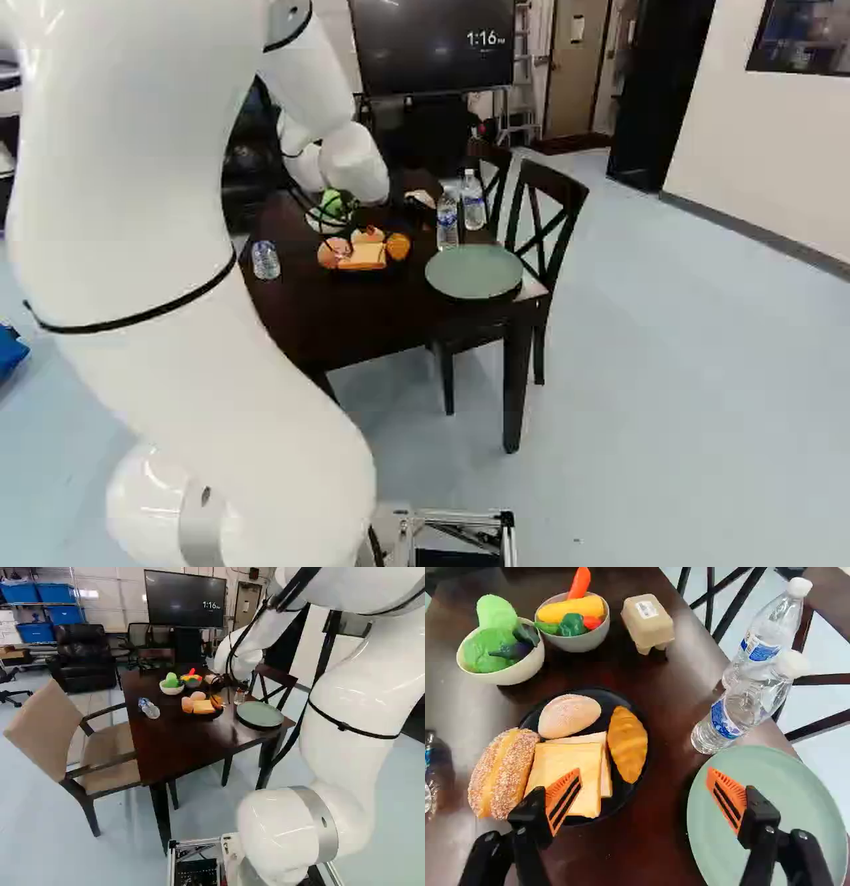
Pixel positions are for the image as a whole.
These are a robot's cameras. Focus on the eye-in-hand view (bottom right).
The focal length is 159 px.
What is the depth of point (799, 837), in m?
0.10
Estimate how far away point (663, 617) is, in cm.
34.4
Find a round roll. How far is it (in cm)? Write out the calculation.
Pixel: (570, 715)
Edge pixels: (561, 696), (573, 733)
Apparent span = √((573 − 561)² + (733 − 696)²) = 39 px
Actual span ≈ 6.6 cm
Depth = focal length × actual span ÷ apparent span = 159 × 6.6 ÷ 39 = 26.9 cm
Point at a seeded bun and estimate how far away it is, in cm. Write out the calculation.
Pixel: (502, 772)
Edge pixels: (488, 816), (513, 727)
Apparent span = √((513 − 488)² + (816 − 727)²) = 92 px
Actual span ≈ 12.8 cm
Depth = focal length × actual span ÷ apparent span = 159 × 12.8 ÷ 92 = 22.1 cm
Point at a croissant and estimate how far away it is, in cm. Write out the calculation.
Pixel: (627, 743)
Edge pixels: (627, 708), (627, 782)
Apparent span = 782 − 708 = 74 px
Actual span ≈ 12.8 cm
Depth = focal length × actual span ÷ apparent span = 159 × 12.8 ÷ 74 = 27.5 cm
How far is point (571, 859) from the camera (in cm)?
22.9
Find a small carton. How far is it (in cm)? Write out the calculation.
Pixel: (649, 621)
Edge pixels: (635, 596), (662, 650)
Apparent span = √((662 − 635)² + (650 − 596)²) = 60 px
Actual span ≈ 13.8 cm
Depth = focal length × actual span ÷ apparent span = 159 × 13.8 ÷ 60 = 36.6 cm
